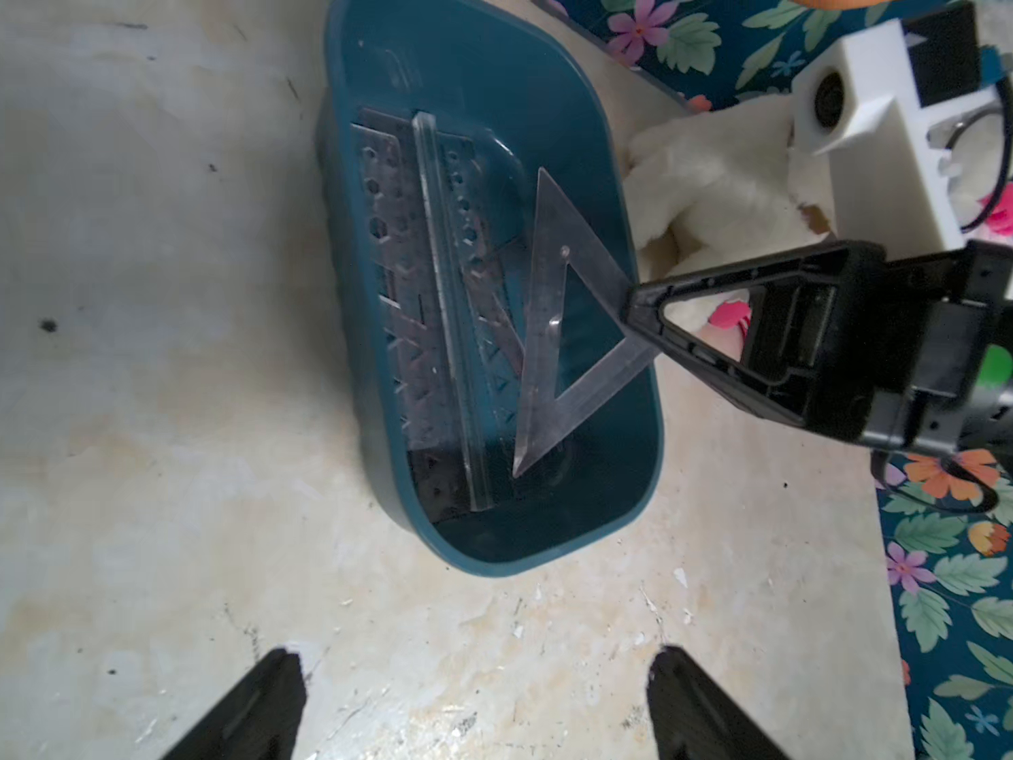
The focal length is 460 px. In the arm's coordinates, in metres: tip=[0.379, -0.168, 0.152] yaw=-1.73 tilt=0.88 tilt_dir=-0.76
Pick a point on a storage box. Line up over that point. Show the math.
Storage box: at (558, 547)
Where the gripper would land: (310, 590)
Gap right in the image ≈ 0.090 m
Gap up in the image ≈ 0.016 m
Image right, in the arm's axes = (cos(yaw), sin(yaw)) = (cos(-1.73), sin(-1.73)) = (-0.159, -0.987)
Image up, in the arm's axes = (-sin(yaw), cos(yaw)) = (0.987, -0.159)
Move = gap right × image right + gap up × image up = 0.090 × (-0.159, -0.987) + 0.016 × (0.987, -0.159) = (0.001, -0.091) m
New position = tip + move = (0.379, -0.168) + (0.001, -0.091) = (0.380, -0.259) m
Distance to move = √(0.001² + (-0.091)²) = 0.091 m
Lined up already (within 0.02 m)? 0.091 ≥ 0.02, so no
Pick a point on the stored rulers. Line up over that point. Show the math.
Stored rulers: at (418, 282)
Where the gripper would land: (310, 590)
Gap right in the image ≈ 0.044 m
Gap up in the image ≈ 0.149 m
Image right, in the arm's axes = (cos(yaw), sin(yaw)) = (cos(-1.73), sin(-1.73)) = (-0.159, -0.987)
Image up, in the arm's axes = (-sin(yaw), cos(yaw)) = (0.987, -0.159)
Move = gap right × image right + gap up × image up = 0.044 × (-0.159, -0.987) + 0.149 × (0.987, -0.159) = (0.140, -0.067) m
New position = tip + move = (0.379, -0.168) + (0.140, -0.067) = (0.519, -0.235) m
Distance to move = √(0.140² + (-0.067)²) = 0.155 m
Lined up already (within 0.02 m)? 0.155 ≥ 0.02, so no
